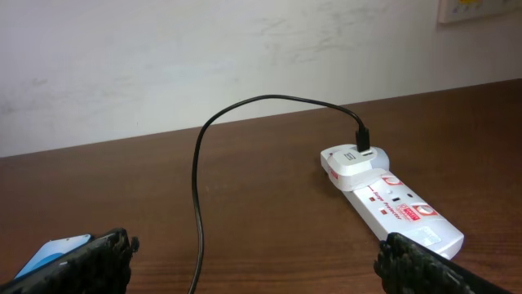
- To get the tool pointing straight at the phone, which way do I go and by how much in millimetres?
- Left 273 mm; down 198 mm
- Does the TCP fall short of the phone after 310 mm along its heading? True or false?
- False
